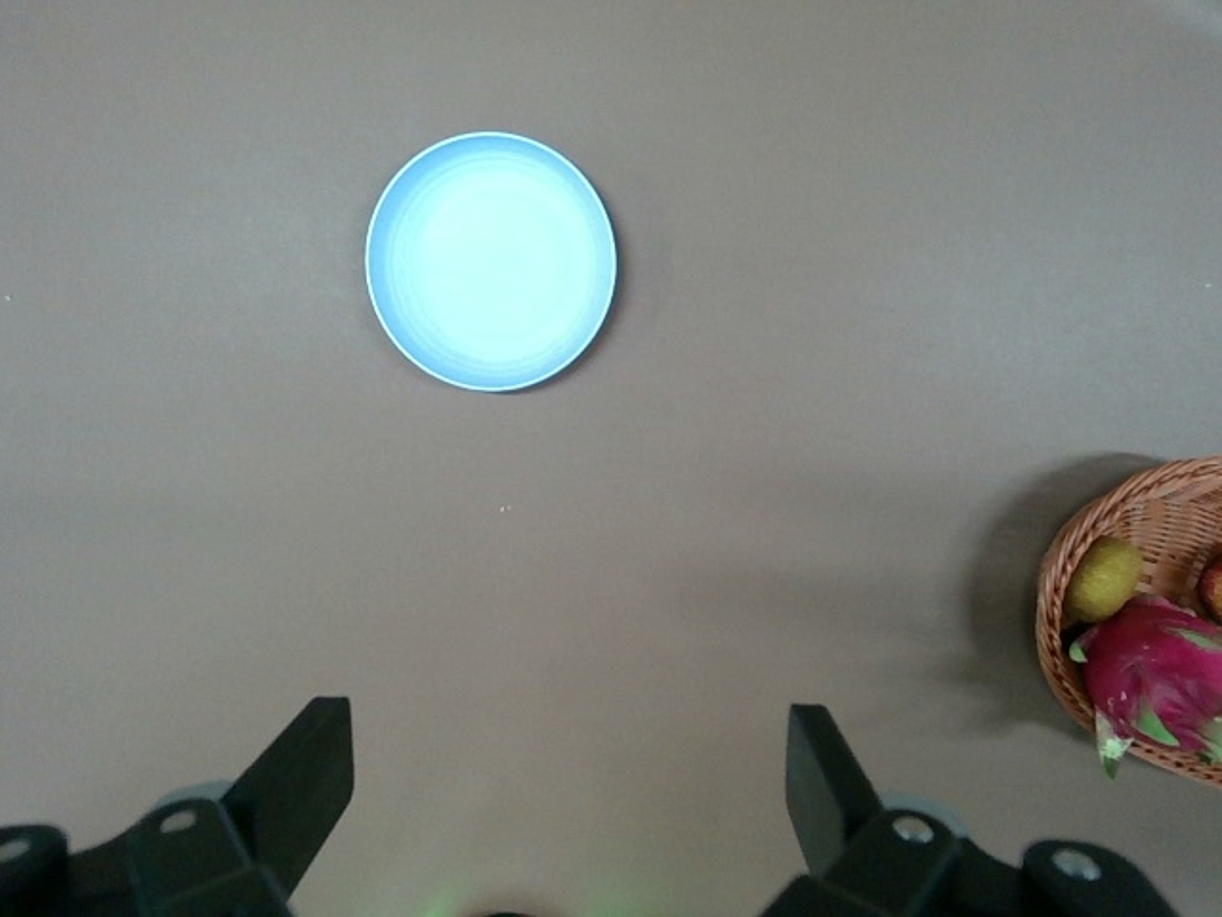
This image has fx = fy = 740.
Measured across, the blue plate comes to 20 cm.
